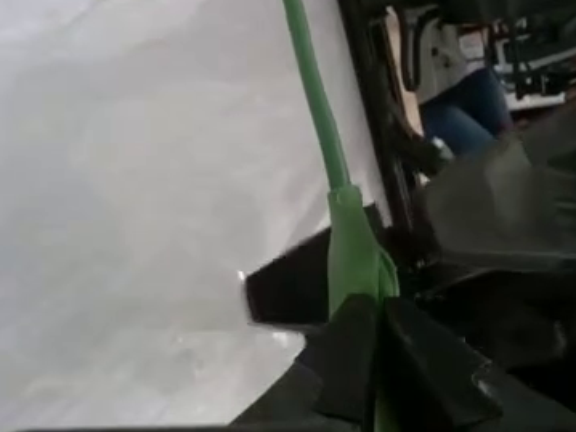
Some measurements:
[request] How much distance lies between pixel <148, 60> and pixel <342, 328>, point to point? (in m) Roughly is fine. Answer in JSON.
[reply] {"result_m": 0.21}
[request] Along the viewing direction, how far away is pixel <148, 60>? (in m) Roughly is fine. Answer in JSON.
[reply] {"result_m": 0.26}
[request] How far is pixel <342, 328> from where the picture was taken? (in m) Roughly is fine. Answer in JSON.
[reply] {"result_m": 0.09}
